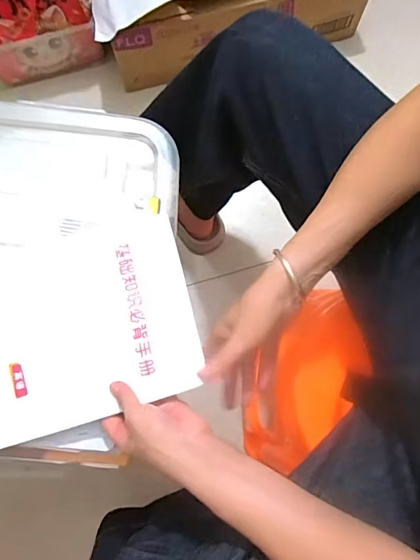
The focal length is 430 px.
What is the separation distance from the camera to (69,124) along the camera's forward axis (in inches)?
22.35

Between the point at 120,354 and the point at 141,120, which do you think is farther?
the point at 141,120

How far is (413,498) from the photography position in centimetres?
37.4

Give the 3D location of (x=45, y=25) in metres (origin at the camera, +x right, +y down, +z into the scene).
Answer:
(-0.337, -0.522, 0.839)

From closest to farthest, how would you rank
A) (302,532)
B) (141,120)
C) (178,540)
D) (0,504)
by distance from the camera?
(302,532), (178,540), (141,120), (0,504)

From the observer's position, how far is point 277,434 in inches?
25.28

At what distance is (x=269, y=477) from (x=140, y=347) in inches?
7.08

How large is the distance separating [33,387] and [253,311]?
24.9cm

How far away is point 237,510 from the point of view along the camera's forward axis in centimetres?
36.3

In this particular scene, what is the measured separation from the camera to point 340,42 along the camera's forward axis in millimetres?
967

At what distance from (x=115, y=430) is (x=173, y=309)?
135 millimetres

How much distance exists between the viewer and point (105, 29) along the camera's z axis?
0.788 m

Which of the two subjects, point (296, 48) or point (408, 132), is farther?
point (296, 48)

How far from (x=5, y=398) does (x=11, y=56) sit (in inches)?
29.61

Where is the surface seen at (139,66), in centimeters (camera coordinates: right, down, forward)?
(-15.0, -45.9, 88.1)

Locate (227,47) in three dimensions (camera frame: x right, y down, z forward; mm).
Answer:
(19, -259, 458)

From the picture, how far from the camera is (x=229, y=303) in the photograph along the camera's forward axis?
0.872m

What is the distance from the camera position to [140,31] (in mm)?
789

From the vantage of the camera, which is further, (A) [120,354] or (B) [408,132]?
(A) [120,354]

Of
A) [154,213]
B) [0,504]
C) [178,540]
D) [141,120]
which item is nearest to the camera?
[178,540]

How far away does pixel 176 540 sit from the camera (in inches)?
17.00

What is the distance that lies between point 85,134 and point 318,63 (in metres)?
0.316

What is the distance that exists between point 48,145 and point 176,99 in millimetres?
191
